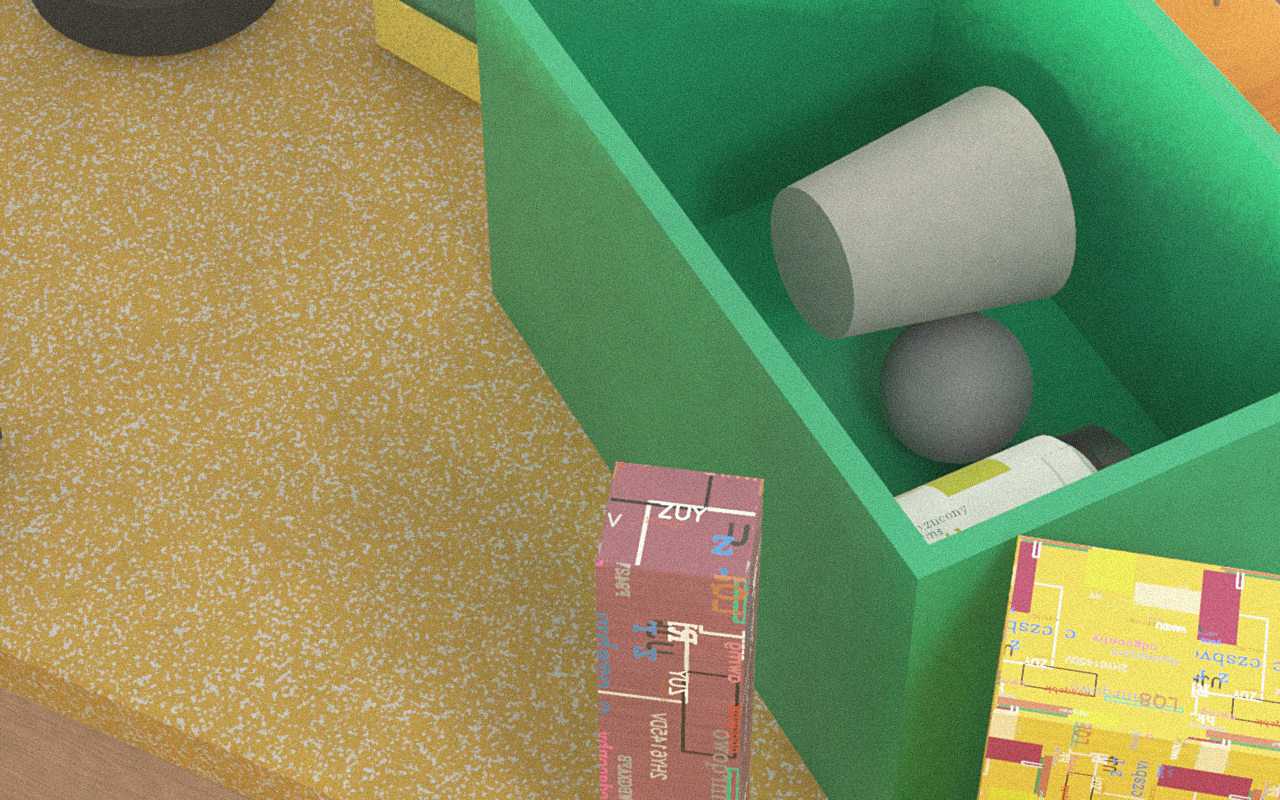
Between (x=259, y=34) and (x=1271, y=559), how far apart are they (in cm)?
51.4

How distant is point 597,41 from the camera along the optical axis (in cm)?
108.3

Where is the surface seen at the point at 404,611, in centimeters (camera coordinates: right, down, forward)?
(-8.5, 7.6, 107.1)

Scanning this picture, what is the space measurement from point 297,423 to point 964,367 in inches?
9.98

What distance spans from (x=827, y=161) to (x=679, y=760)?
34.3cm

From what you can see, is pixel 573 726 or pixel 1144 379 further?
pixel 1144 379

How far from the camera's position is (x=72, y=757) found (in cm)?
213.8

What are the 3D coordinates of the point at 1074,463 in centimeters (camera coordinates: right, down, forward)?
(15.0, 2.2, 102.8)

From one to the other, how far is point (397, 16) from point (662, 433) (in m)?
0.281

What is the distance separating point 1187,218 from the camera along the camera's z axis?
1042 millimetres

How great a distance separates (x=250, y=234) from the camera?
3.904 feet

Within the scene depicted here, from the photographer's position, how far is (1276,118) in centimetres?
117.1

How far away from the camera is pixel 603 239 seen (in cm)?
101.8

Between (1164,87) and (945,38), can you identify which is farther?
(945,38)

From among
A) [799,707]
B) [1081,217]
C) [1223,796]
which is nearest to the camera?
[1223,796]

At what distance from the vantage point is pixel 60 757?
7.013 feet

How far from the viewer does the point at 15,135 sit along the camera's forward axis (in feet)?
4.023
